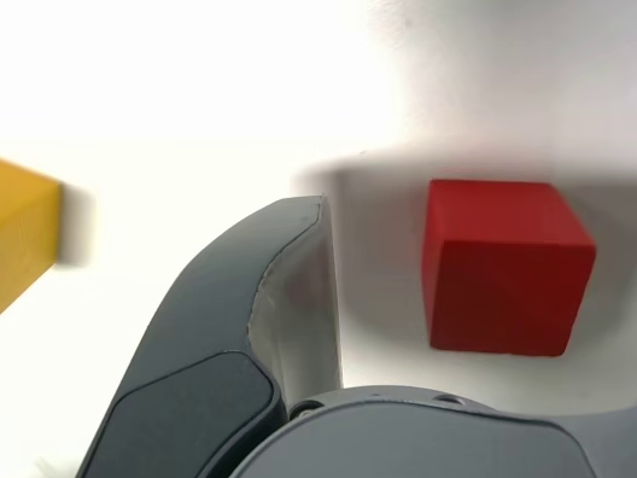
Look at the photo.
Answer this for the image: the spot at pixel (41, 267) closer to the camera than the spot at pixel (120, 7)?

No.

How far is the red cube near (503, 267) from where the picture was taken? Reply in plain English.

126 millimeters or so.

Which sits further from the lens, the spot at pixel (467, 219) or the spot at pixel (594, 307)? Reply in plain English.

The spot at pixel (594, 307), I'd say.

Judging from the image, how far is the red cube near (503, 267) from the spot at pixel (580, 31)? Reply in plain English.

Looks like 69 millimeters.

